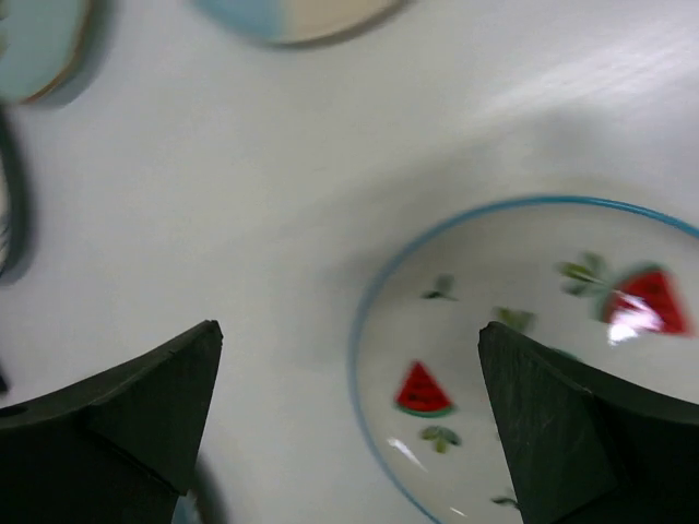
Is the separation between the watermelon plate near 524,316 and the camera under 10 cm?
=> no
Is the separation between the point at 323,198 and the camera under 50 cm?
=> yes
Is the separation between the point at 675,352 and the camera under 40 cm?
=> yes
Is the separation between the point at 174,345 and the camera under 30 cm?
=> yes
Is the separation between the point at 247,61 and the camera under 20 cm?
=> no
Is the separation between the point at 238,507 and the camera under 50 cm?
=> yes
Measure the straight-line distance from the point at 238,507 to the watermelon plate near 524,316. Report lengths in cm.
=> approx. 28.8 cm
